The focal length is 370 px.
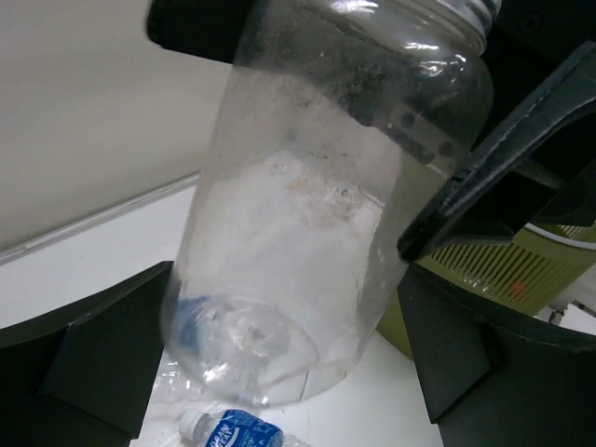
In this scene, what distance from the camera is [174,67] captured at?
25.78 inches

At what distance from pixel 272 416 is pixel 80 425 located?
42.0cm

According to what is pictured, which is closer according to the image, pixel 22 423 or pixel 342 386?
pixel 22 423

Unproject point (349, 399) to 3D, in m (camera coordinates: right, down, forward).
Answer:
(0.066, 0.230, 0.490)

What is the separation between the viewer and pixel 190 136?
0.766 m

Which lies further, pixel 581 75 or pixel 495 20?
pixel 495 20

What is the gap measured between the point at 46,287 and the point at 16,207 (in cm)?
15.0

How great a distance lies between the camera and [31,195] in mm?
591

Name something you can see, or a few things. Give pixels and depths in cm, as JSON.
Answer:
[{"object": "blue-labelled bottle", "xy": [237, 433], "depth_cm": 39.2}]

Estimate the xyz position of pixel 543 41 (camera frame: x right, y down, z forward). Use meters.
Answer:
(0.077, -0.059, 0.114)

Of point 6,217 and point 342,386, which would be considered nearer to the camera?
point 342,386

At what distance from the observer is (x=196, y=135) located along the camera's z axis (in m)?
0.777

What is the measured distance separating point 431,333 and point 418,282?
0.019m

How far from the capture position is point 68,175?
61.9cm

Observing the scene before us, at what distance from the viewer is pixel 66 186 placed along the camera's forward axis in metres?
0.627

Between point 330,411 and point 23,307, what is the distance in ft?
1.490

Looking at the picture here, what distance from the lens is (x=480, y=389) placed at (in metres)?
0.083

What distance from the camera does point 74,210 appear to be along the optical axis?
0.661 m
